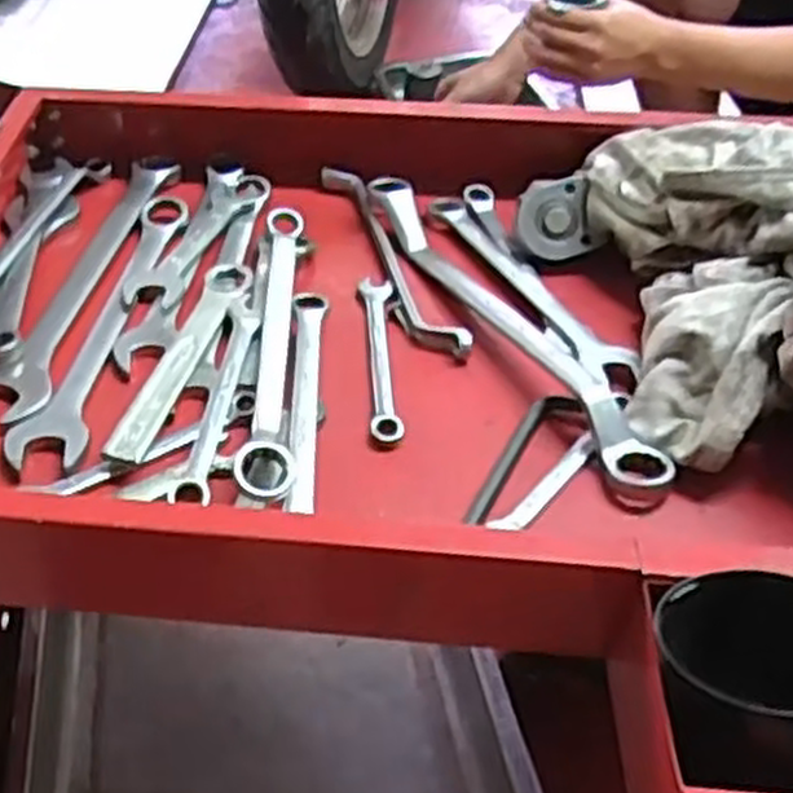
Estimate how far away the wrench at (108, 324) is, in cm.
53.8
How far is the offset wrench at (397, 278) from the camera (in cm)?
57.3
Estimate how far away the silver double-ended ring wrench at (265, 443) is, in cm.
51.1
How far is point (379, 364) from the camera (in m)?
0.51
